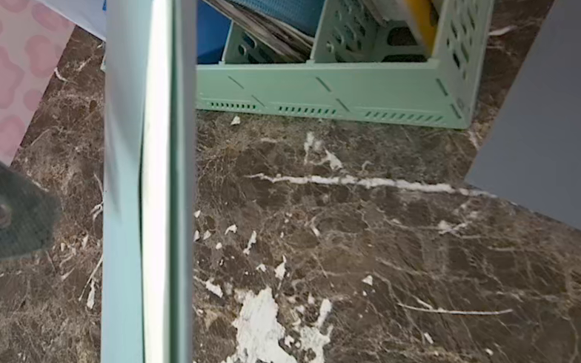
How much is the distance from the spot at 297,219 to the spot at 269,78? In cm, please. Reply in plain English. Answer: The 3D distance between the spot at 297,219 and the spot at 269,78 comes to 11.3 centimetres.
Would you say the spot at 327,231 sits under 90 centimetres away from the camera? Return a boolean. Answer: True
Estimate depth: the spot at 269,78. In cm, please. Reply in plain English. Answer: From where the picture was taken, the spot at 269,78 is about 38.7 centimetres away.
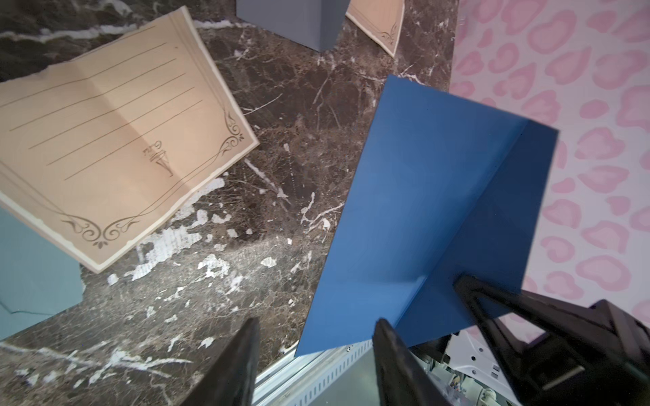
How much is the distance from the spot at 334,223 to the spot at 549,320? In cm, please. Reply in plain English. Answer: The 3D distance between the spot at 334,223 and the spot at 549,320 comes to 26.2 centimetres.
Would you say the spot at 431,130 sits under 6 centimetres away from the camera? Return a boolean. Answer: False
Estimate depth: the spot at 332,275. In cm, please. Reply in plain English. Answer: From where the picture was taken, the spot at 332,275 is about 17.4 centimetres away.
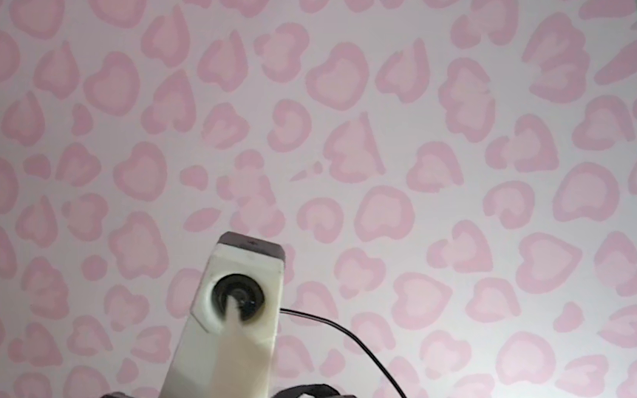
How much is the distance from the spot at 479,173 to the spot at 159,249? In cm, please. Reply in plain English. Answer: The 3D distance between the spot at 479,173 and the spot at 159,249 comes to 39.6 centimetres.
Would you say the spot at 159,249 sits under 40 centimetres away from the camera? Return a boolean. Answer: False
Estimate depth: the spot at 150,303. In cm, please. Reply in plain English. Answer: From where the picture was taken, the spot at 150,303 is about 63.4 centimetres away.
